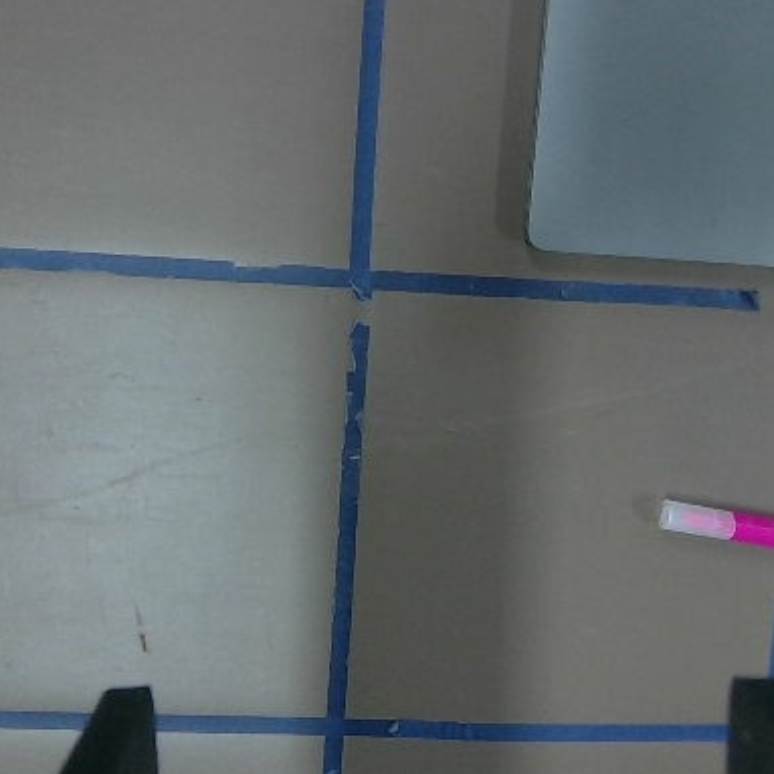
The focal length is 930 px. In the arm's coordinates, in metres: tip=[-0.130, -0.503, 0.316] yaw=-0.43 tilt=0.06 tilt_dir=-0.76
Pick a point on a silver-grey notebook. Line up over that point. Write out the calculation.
Silver-grey notebook: pixel (772, 55)
Spot straight below the gripper: (349, 402)
Gap right in the picture ≈ 0.207 m
Gap up in the picture ≈ 0.169 m
Picture right, in the arm's axes = (cos(yaw), sin(yaw)) = (cos(-0.43), sin(-0.43)) = (0.909, -0.417)
Picture up, in the arm's axes = (-sin(yaw), cos(yaw)) = (0.417, 0.909)
Move = gap right × picture right + gap up × picture up = 0.207 × (0.909, -0.417) + 0.169 × (0.417, 0.909) = (0.259, 0.067) m
Goal = tip + move = (-0.130, -0.503) + (0.259, 0.067) = (0.129, -0.436) m
Distance to move = √(0.259² + 0.067²) = 0.268 m
Lined up before moving (within 0.02 m)? 0.268 ≥ 0.02, so no
